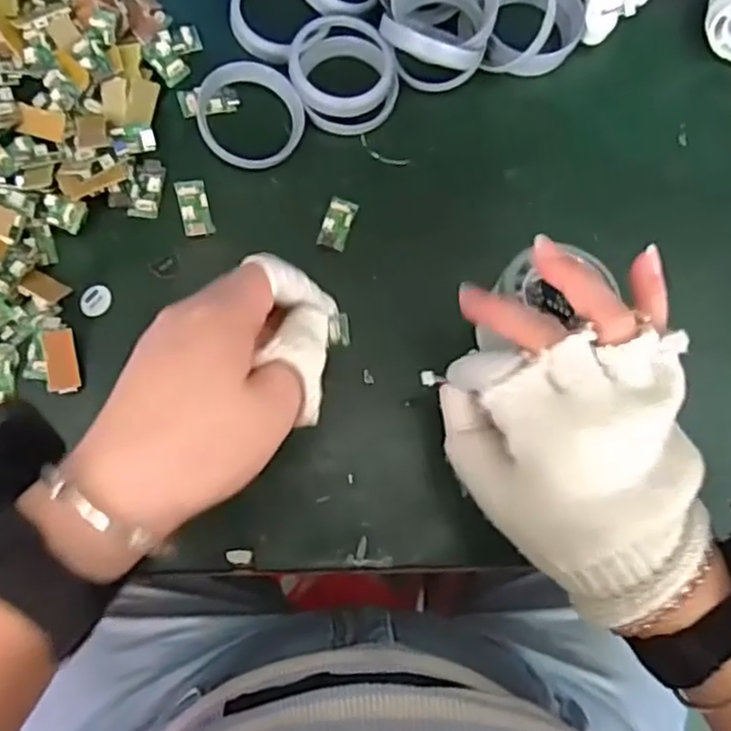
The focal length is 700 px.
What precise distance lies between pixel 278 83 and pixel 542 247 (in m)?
0.192

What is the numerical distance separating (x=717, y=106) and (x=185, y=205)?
0.336 m

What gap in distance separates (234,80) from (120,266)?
0.124 m

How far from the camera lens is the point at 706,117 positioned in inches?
17.20

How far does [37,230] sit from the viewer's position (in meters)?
0.371

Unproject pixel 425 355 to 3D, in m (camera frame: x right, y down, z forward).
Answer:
(0.032, -0.006, 0.378)

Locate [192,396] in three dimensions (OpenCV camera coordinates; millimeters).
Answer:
(-64, 11, 257)

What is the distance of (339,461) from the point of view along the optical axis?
35.8 cm

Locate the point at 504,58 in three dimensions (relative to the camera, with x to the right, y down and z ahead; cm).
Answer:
(8.3, -18.2, 41.6)

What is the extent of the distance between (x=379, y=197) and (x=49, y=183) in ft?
0.587

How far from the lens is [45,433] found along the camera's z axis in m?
0.294

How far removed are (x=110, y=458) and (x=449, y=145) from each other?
0.268 metres

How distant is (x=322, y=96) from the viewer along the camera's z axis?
0.397 metres

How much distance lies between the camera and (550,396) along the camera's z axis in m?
0.290

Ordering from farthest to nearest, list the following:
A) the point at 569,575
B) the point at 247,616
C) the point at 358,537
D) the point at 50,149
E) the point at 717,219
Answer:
the point at 247,616, the point at 717,219, the point at 50,149, the point at 358,537, the point at 569,575

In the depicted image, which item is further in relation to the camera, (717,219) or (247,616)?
(247,616)

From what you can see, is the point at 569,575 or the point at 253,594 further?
the point at 253,594

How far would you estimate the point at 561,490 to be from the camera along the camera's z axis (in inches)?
10.98

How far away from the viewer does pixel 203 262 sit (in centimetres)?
37.5

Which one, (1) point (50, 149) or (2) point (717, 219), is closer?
(1) point (50, 149)

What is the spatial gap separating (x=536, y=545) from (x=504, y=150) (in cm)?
23.4

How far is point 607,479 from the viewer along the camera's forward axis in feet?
0.915

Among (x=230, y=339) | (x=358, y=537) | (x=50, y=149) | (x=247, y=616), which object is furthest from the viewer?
(x=247, y=616)
